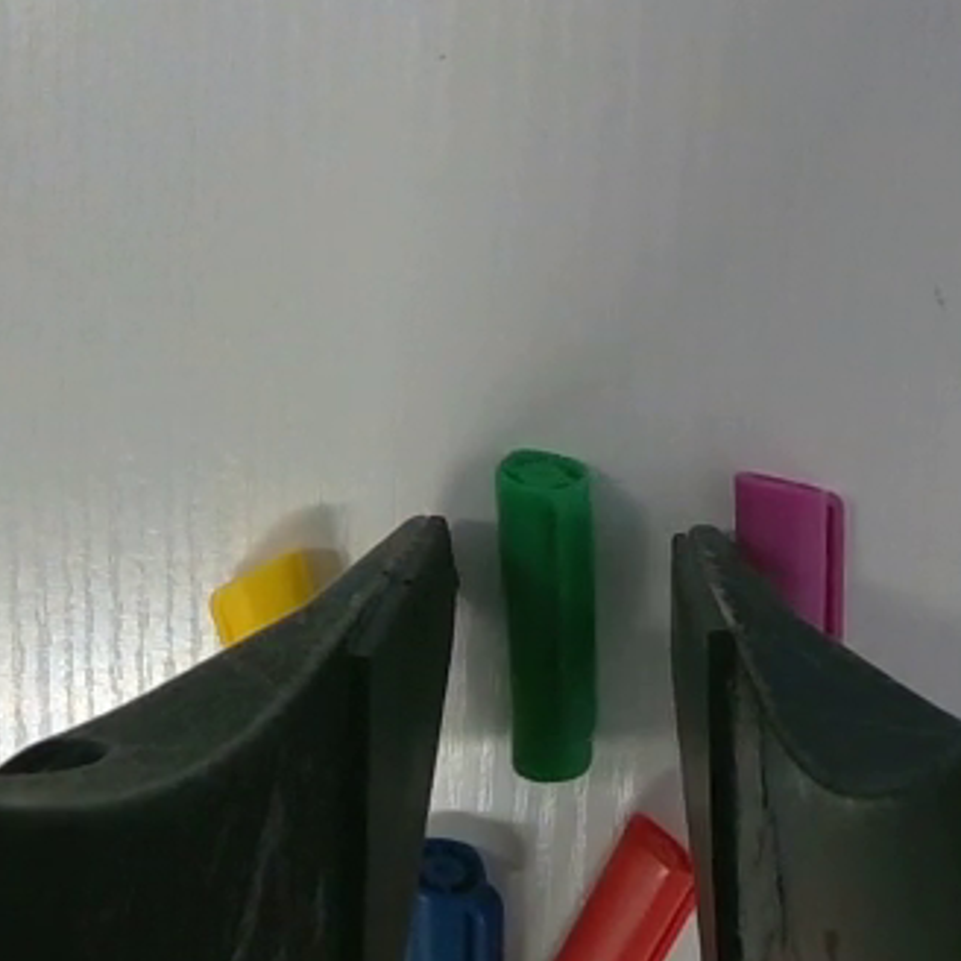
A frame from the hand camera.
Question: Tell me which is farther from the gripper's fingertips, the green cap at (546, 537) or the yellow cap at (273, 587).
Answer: yellow cap

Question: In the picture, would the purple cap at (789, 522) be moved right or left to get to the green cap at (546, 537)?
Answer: left

